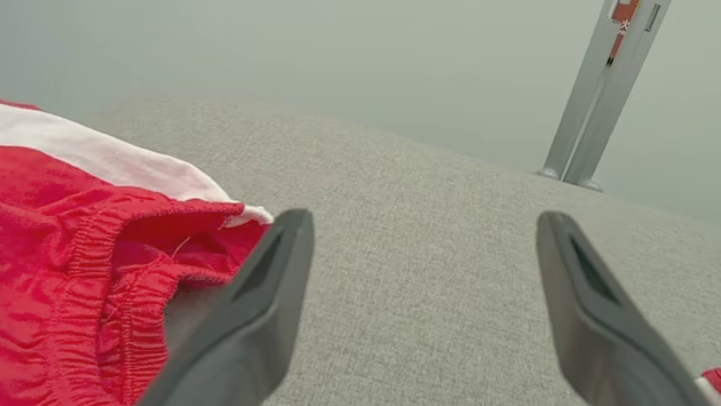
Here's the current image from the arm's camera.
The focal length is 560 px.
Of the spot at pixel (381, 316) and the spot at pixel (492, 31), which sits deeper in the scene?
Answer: The spot at pixel (492, 31).
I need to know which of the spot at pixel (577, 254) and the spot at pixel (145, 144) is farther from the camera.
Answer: The spot at pixel (145, 144).
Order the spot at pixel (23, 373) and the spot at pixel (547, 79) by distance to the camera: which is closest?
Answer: The spot at pixel (23, 373).
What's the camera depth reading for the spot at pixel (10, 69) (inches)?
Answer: ~36.6 inches.
